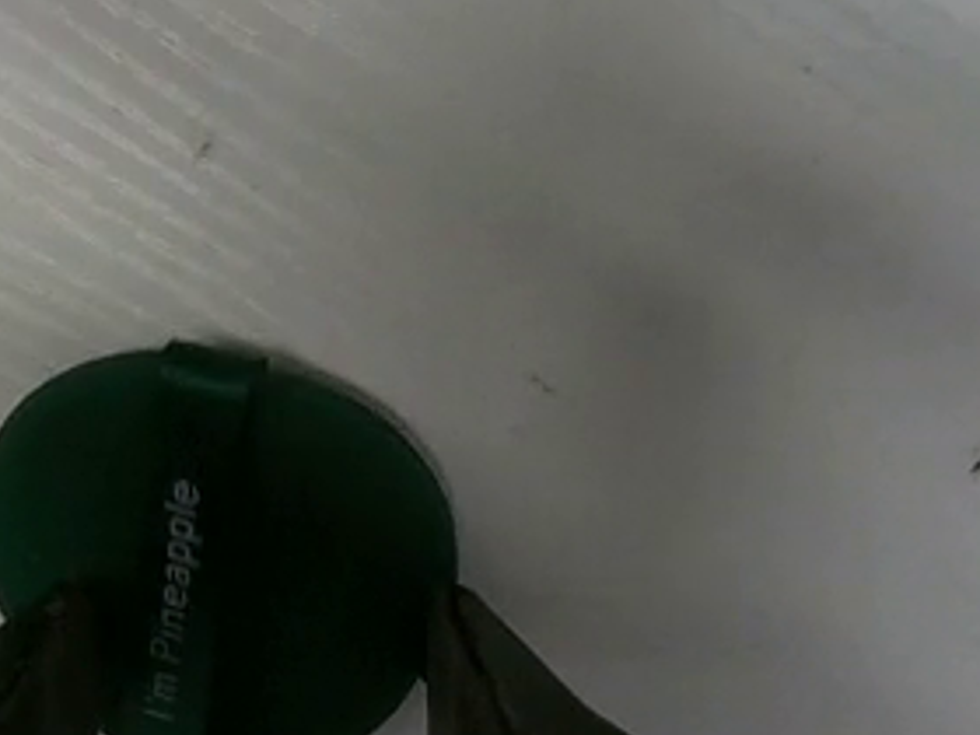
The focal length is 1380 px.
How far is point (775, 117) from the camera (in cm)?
12.5
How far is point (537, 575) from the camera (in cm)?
14.6
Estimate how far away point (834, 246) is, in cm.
12.9
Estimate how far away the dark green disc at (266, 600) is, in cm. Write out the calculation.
Real span: about 5.0 cm
Edges: (80, 369), (370, 729)
Span in pixels = sqrt((370 - 80)^2 + (729 - 369)^2) = 462 px
Depth = focal length * real span / span in pixels = 1380 * 5.0 / 462 = 14.9 cm
